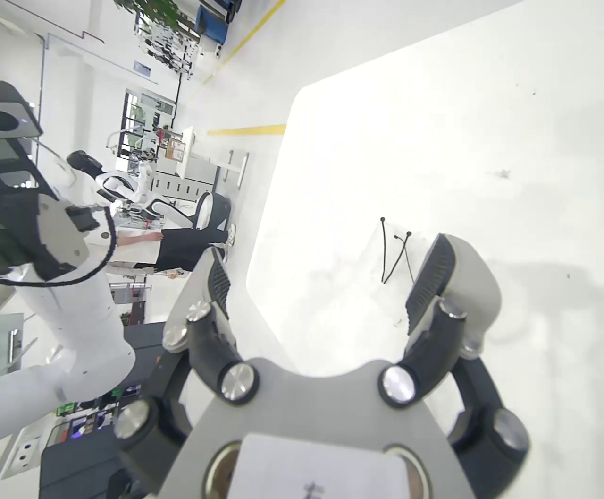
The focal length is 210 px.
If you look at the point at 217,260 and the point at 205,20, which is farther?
the point at 205,20

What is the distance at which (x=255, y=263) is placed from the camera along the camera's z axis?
1.976 feet

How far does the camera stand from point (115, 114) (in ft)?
16.99

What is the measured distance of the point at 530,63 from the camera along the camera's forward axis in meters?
0.21

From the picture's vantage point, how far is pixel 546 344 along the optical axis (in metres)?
0.18

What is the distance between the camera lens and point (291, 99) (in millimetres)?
1982

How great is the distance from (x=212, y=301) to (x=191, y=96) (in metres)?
7.38

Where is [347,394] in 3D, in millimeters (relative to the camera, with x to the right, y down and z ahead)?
(7, 44, 58)

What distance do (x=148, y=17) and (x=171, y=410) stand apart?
651.4 cm

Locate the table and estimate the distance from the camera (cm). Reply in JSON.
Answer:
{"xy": [425, 118], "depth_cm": 28.9}

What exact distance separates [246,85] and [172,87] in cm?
428.4

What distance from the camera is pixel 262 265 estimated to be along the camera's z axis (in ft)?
1.86

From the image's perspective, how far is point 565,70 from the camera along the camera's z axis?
0.19 metres

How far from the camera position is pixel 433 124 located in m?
0.28

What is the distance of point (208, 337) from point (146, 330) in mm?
5592

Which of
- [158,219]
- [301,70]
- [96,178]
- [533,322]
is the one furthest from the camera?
[158,219]

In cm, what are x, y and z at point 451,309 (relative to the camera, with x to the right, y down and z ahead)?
(4.4, 2.6, 7.1)

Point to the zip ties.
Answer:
[402,251]

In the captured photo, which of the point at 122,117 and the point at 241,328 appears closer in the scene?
the point at 241,328
